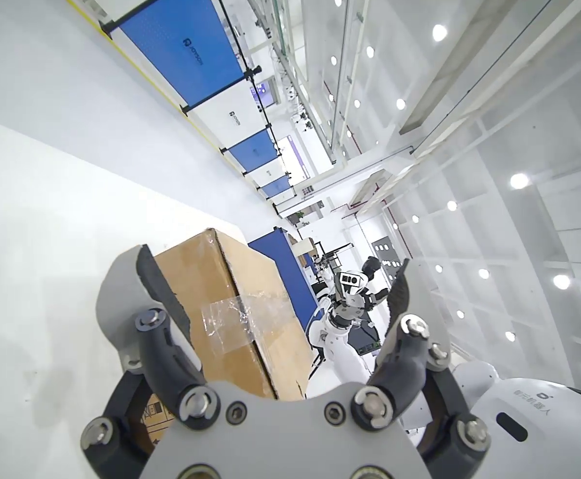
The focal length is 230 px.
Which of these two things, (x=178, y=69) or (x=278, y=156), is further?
(x=278, y=156)

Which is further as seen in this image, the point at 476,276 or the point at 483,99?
the point at 476,276

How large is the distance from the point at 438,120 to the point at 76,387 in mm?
7698

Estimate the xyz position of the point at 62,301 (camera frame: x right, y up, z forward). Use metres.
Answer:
(-0.238, -0.064, 0.222)

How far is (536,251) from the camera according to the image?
513.9 centimetres

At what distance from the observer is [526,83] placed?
4096mm

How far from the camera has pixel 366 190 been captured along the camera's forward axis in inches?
347.32

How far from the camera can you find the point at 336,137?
7.927 metres

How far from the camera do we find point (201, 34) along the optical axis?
102.41 inches

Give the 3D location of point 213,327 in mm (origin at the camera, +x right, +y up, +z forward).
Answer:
(-76, -87, 224)

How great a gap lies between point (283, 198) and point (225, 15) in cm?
545.7

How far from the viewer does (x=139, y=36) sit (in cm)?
233.2

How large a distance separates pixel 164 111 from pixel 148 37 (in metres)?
0.729

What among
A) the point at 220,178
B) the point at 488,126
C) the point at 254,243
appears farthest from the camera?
the point at 488,126

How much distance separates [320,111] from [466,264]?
6816mm

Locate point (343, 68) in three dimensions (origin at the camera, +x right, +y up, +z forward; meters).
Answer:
(1.252, 4.051, 5.582)

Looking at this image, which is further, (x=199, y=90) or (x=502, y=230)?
(x=502, y=230)

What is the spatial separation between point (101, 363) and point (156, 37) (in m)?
3.405

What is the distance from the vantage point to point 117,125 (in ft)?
5.843

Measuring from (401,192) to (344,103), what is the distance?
3574mm

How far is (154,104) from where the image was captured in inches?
102.70

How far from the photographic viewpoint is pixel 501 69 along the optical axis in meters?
4.027

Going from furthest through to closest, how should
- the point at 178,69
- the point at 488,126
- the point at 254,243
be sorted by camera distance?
the point at 488,126, the point at 178,69, the point at 254,243
